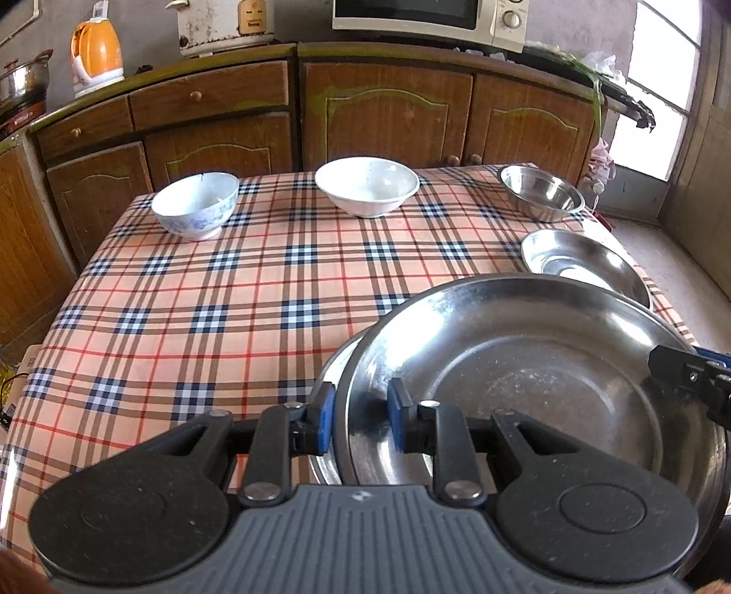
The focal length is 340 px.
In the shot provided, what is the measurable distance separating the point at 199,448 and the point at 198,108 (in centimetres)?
76.9

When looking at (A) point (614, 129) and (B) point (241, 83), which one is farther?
(A) point (614, 129)

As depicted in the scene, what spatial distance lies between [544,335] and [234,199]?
40.6cm

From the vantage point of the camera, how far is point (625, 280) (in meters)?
0.41

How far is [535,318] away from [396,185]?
377 mm

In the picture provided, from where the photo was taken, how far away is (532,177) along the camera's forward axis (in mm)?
573

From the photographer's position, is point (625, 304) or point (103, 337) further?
point (103, 337)

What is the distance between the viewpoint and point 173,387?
286 mm

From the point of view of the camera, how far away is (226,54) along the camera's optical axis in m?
0.52

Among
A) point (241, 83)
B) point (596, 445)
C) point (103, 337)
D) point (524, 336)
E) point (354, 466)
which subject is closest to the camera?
point (354, 466)

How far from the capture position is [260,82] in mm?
568

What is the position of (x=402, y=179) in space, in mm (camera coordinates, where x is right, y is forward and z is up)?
(61, 508, 208)

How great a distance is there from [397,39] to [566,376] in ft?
2.71

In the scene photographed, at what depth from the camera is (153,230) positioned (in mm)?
462

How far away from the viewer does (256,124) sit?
2.159ft

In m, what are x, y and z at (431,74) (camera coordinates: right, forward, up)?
(0.147, 0.603, 0.517)

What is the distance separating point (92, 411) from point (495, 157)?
3.019 feet

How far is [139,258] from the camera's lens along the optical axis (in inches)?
16.15

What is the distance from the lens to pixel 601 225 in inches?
21.14

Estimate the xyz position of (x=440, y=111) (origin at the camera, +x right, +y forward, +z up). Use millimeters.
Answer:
(174, 666, 456)

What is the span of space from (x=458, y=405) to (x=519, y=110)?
31.28 inches

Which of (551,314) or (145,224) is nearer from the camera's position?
(551,314)

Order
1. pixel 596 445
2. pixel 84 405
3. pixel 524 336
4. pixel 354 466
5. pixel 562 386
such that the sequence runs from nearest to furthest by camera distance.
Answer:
pixel 354 466, pixel 596 445, pixel 562 386, pixel 524 336, pixel 84 405
